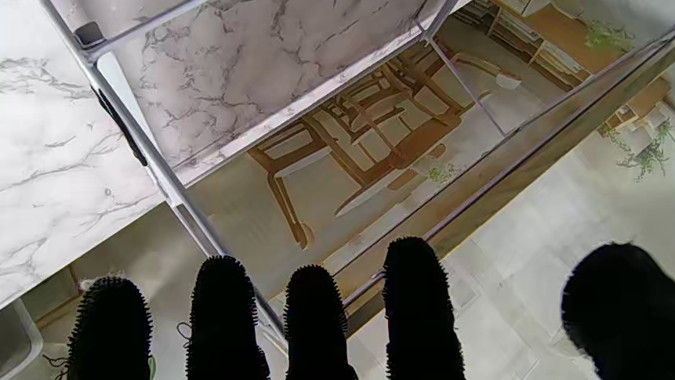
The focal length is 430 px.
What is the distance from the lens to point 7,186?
265 millimetres

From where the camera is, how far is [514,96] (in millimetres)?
913

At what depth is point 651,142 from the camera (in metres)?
0.924

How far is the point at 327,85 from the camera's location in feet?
1.697

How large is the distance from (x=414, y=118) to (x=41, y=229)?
2.277ft

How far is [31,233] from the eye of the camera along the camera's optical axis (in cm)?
33.4

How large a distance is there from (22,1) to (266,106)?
11.00 inches

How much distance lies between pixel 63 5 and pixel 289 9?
0.160 m

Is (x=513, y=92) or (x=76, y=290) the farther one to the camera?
(x=513, y=92)

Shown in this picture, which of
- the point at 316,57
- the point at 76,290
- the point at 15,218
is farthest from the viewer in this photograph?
the point at 76,290

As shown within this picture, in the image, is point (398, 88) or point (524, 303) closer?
point (524, 303)

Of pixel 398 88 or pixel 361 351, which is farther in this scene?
pixel 398 88

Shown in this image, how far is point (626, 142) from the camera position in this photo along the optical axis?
91.1cm

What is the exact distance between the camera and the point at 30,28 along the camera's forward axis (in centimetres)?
18.7

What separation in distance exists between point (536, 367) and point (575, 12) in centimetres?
88.0

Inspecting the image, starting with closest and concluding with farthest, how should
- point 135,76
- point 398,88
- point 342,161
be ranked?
point 135,76, point 342,161, point 398,88

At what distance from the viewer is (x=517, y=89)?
92.3 centimetres

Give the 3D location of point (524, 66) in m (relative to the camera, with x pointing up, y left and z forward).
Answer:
(0.265, -0.404, 0.956)

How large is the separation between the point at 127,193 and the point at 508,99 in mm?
777

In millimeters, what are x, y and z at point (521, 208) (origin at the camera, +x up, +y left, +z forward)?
(-35, -339, 791)

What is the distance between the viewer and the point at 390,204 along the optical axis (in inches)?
31.53

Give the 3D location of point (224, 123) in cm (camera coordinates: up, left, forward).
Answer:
(6.2, 10.6, 41.1)

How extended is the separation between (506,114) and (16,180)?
0.841 m
